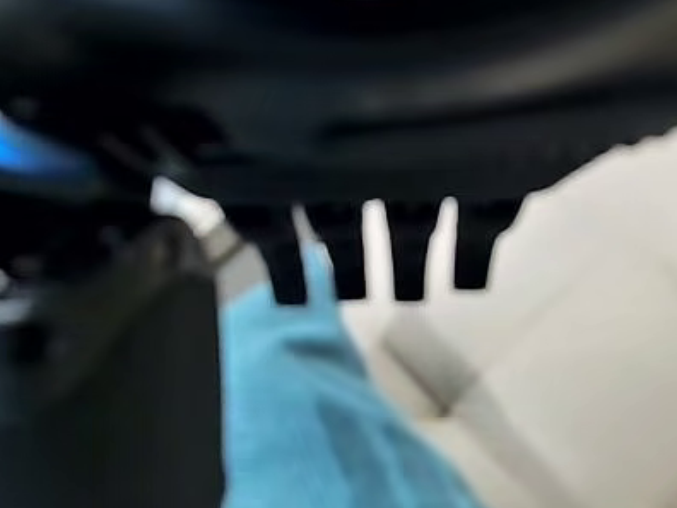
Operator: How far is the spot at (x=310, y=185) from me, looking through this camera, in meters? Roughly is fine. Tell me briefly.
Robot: The spot at (x=310, y=185) lies at roughly 0.07 meters from the camera.
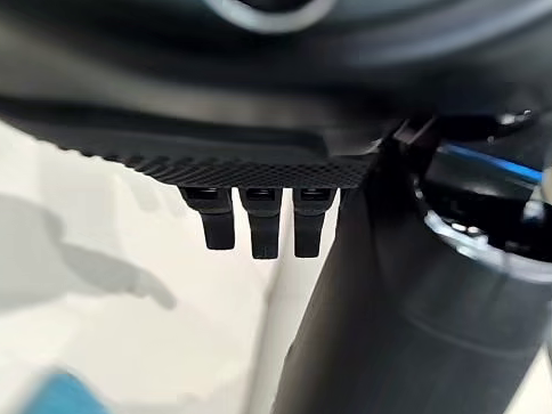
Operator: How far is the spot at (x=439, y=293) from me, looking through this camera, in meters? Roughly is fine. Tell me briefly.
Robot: The spot at (x=439, y=293) lies at roughly 0.05 meters from the camera.
